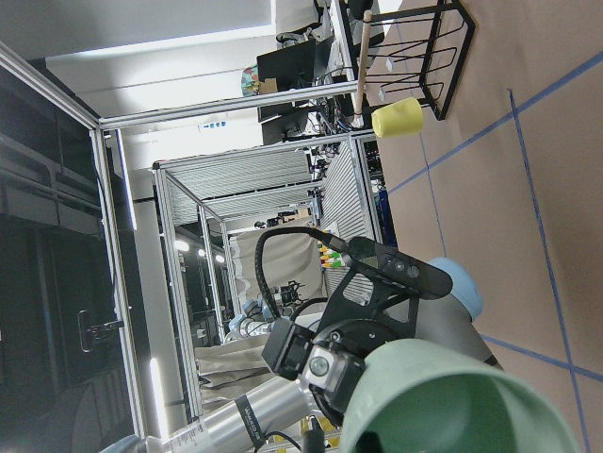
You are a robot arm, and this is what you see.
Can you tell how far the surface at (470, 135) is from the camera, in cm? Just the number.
84

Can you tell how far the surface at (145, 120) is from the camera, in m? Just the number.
1.44

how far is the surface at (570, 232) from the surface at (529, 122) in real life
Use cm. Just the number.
17

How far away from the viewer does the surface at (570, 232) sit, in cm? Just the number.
61

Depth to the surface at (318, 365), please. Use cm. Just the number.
23

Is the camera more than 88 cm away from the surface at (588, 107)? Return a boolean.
False

